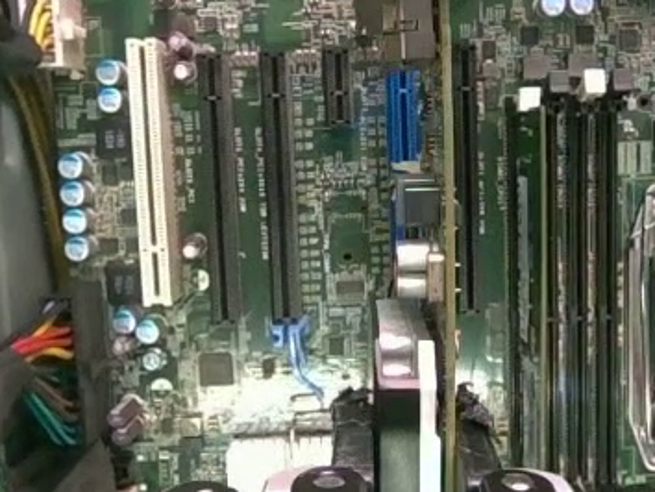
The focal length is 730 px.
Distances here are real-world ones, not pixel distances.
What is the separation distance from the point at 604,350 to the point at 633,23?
11.2 centimetres

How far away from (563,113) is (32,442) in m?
0.190

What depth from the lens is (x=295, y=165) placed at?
0.804 ft

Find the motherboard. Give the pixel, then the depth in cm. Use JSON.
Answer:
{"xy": [306, 174], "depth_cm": 24.6}

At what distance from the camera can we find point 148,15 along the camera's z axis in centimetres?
23.9

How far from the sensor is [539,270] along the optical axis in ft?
0.801

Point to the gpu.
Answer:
(422, 306)

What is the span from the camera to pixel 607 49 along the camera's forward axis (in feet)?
0.771

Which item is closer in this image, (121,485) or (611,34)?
(611,34)

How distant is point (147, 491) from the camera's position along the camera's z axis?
266mm

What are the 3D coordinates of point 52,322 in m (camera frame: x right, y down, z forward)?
(-0.083, 0.023, 0.229)

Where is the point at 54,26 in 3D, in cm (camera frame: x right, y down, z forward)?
(-8.1, -6.6, 21.8)

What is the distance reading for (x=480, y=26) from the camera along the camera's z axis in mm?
236

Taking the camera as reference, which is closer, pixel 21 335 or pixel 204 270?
pixel 21 335

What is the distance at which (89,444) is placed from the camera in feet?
0.770

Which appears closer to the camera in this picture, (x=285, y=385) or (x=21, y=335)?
(x=21, y=335)

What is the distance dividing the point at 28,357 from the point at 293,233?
88mm

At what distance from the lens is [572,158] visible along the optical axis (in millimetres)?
238

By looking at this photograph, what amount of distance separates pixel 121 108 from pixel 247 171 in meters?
0.045
